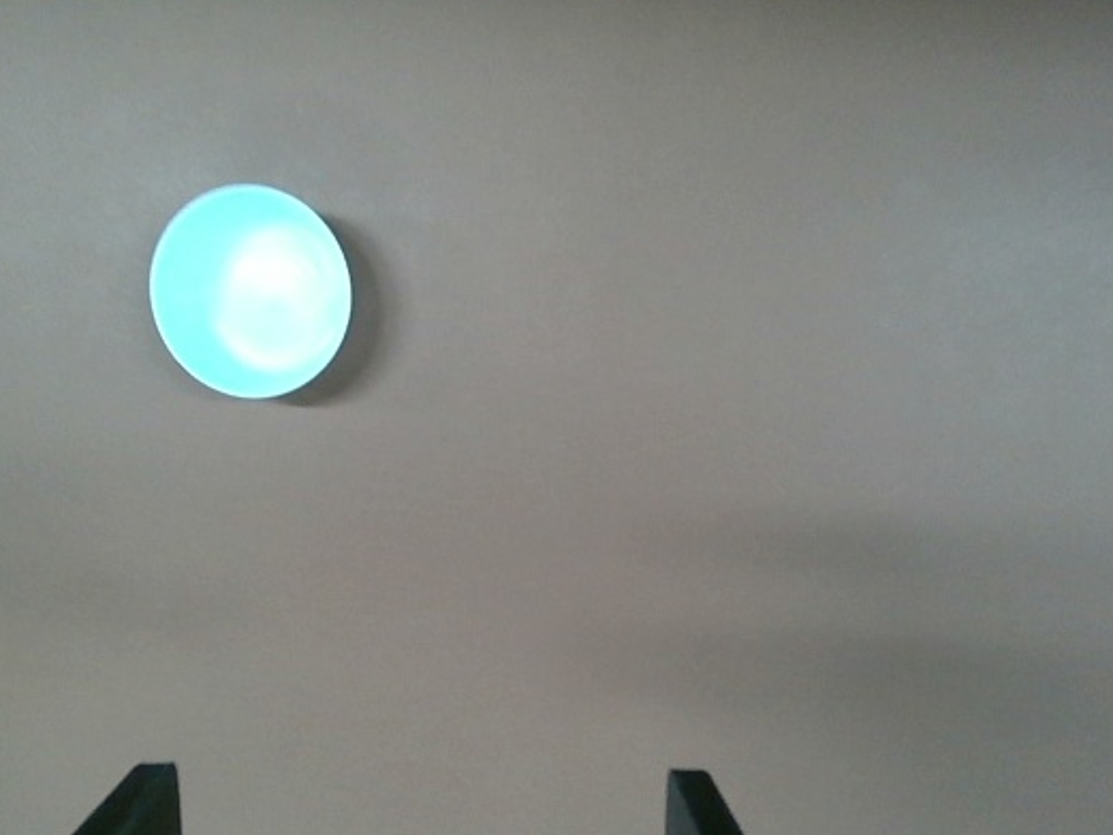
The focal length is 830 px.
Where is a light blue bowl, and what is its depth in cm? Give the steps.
Location: (251, 289)
Edge pixels: (249, 186), (249, 398)
Apparent size = 398 - 186 = 212 px
Physical size ≈ 12.2 cm
Depth = focal length · physical size / apparent size = 830 · 12.2 / 212 = 47.8 cm
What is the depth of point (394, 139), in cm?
49.6
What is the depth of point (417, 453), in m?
0.526
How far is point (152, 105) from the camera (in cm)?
50.6
